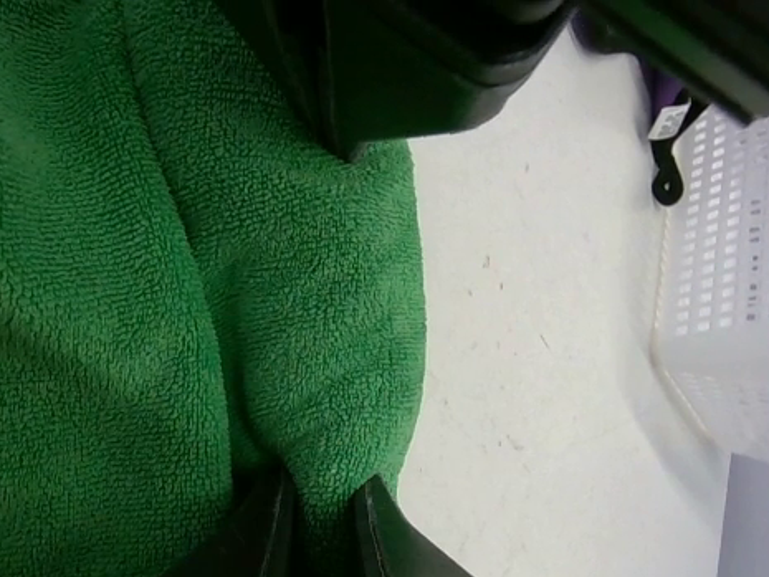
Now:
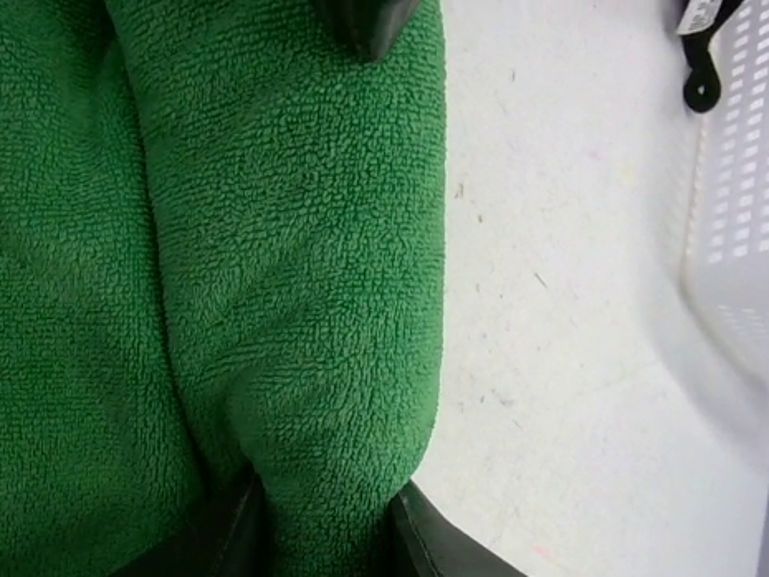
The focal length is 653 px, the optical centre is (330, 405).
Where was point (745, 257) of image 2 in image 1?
[706, 331]
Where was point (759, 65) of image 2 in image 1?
[715, 170]
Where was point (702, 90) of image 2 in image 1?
[667, 186]
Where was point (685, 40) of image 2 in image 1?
[653, 144]
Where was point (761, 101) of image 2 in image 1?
[717, 200]
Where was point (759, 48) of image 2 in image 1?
[715, 156]
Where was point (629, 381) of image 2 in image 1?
[610, 435]
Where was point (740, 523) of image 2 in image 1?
[697, 572]
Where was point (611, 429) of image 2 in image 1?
[596, 477]
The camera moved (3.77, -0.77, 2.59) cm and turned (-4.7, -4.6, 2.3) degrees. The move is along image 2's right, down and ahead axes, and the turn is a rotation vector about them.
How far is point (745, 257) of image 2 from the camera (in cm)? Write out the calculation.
Same point in image 1: (706, 331)
Lens distortion: small
With the camera's turn undone = (706, 331) rotated by (4.7, 4.6, -2.3) degrees = (781, 253)
Shift in x = 781 - 745 = 36 px
Pixels from centre = 781 - 330 = 451 px
Depth = (focal length * move right - pixels from centre * move ahead) / shift = (653 * 3.77 - 451 * 2.59) / 36 = (2461.81 - 1168.09) / 36 = 1293.72 / 36 = 35.9 cm
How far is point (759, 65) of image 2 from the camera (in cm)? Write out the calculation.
Same point in image 1: (715, 170)
Lens distortion: small
With the camera's turn undone = (715, 170) rotated by (4.7, 4.6, -2.3) degrees = (793, 75)
Shift in x = 793 - 759 = 34 px
Pixels from centre = 793 - 330 = 463 px
Depth = (focal length * move right - pixels from centre * move ahead) / shift = (653 * 3.77 - 463 * 2.59) / 34 = (2461.81 - 1199.17) / 34 = 1262.64 / 34 = 37.1 cm
